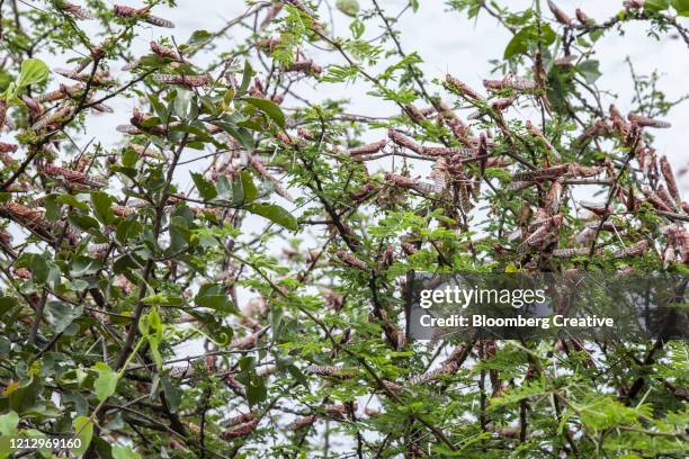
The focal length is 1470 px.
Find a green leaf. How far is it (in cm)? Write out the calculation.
Position in the image: (274, 215)
Edge pixels: (249, 204), (298, 225)
Apparent size = sqrt((298 - 249)**2 + (225 - 204)**2) = 53 px
Actual size ~ 4.6 cm
Depth = focal length * actual size / apparent size = 1470 * 4.6 / 53 = 127.6 cm
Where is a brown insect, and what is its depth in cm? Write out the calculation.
Position in the image: (142, 16)
Edge pixels: (113, 7), (173, 25)
Apparent size = sqrt((173 - 113)**2 + (25 - 7)**2) = 63 px
Actual size ~ 6.2 cm
Depth = focal length * actual size / apparent size = 1470 * 6.2 / 63 = 144.7 cm
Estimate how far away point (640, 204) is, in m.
1.42
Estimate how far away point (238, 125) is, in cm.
129.8
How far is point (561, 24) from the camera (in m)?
1.76
